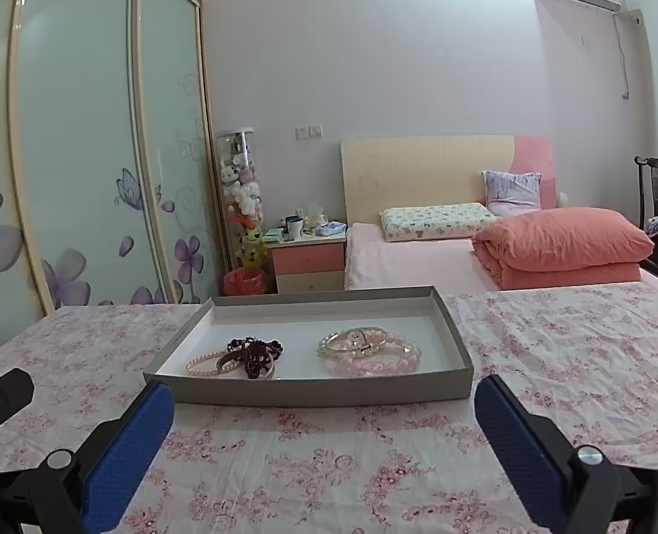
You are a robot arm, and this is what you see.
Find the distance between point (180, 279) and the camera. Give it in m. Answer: Maybe 1.85 meters.
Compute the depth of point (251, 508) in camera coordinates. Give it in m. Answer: Approximately 0.21 meters.
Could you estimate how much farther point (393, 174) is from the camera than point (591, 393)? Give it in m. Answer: Around 1.96 meters, I think.
